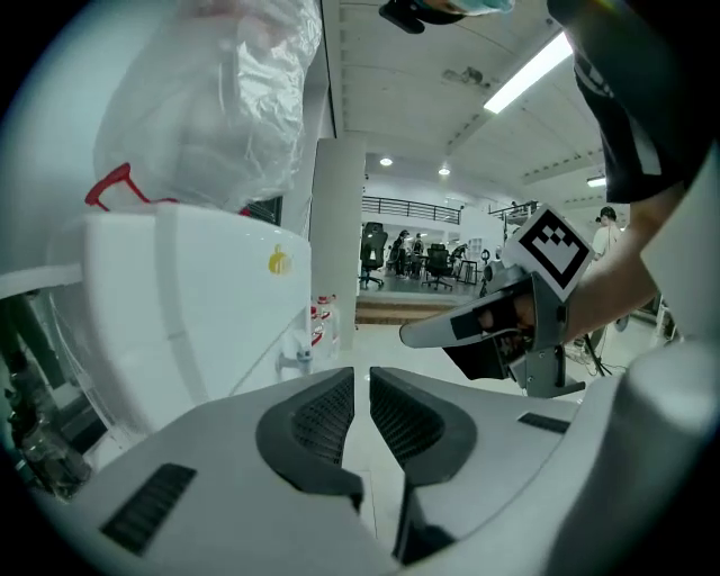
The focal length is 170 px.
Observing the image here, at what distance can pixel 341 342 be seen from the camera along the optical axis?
5.049ft

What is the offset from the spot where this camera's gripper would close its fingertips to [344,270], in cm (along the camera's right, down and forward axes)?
(-14.0, -19.9, 131.2)

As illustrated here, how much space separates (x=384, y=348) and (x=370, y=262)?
1922 mm

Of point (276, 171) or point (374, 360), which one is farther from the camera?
point (374, 360)

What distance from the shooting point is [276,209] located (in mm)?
1260

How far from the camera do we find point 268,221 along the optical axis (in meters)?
1.165

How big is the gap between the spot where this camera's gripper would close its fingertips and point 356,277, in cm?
134.0

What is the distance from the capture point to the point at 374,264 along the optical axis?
3260mm

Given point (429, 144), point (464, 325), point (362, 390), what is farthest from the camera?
point (429, 144)

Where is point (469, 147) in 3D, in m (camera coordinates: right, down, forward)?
(1.924, -2.469, 2.175)

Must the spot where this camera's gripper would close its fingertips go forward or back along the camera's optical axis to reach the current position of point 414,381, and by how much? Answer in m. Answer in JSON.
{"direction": "back", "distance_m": 0.027}

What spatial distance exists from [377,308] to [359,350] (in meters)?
1.037

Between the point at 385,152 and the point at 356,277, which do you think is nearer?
the point at 356,277

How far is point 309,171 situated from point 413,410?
1646 millimetres

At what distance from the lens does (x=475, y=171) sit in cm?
279.2

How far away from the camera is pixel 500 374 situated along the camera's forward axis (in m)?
0.143

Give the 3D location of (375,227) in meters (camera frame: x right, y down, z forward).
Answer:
(0.281, -1.145, 3.126)

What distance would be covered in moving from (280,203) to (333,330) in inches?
45.10

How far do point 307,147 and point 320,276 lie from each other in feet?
3.801

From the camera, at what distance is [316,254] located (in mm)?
1387

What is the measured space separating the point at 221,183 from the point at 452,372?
68.43 inches

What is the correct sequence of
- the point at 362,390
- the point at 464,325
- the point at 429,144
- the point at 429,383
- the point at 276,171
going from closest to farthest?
the point at 429,383
the point at 464,325
the point at 276,171
the point at 362,390
the point at 429,144

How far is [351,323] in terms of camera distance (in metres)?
1.502

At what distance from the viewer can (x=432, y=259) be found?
12.434 ft

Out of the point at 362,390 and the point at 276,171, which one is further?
the point at 362,390

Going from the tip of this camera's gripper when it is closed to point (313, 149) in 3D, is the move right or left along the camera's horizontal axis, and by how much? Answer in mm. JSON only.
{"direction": "left", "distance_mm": 420}

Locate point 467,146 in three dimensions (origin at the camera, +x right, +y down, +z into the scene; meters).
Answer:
(1.866, -2.465, 2.159)
